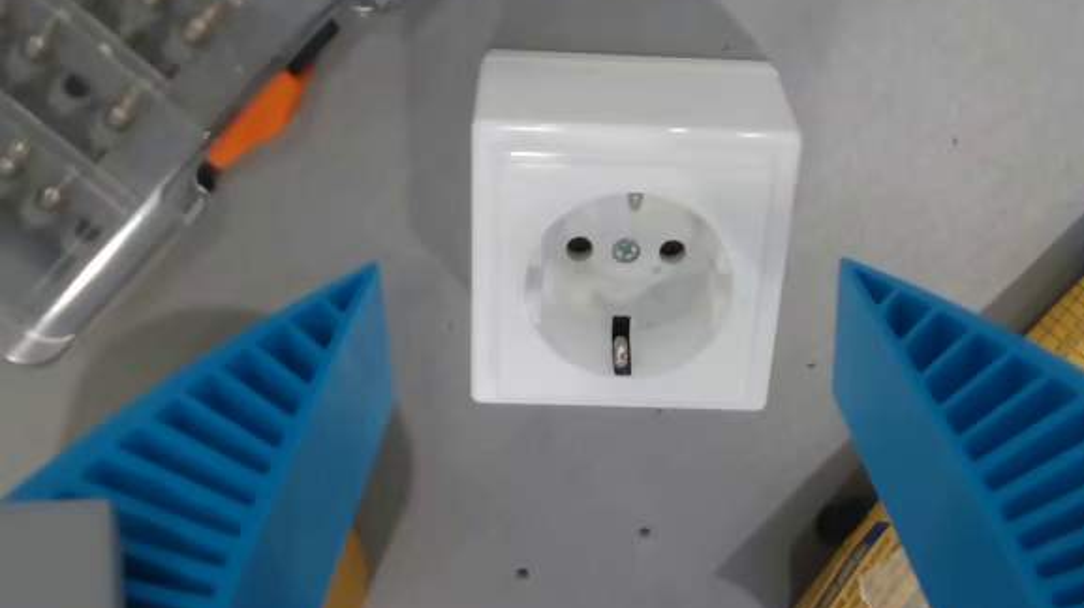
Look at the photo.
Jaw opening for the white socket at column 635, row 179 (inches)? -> 2.4 in
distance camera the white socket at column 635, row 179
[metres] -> 0.211 m
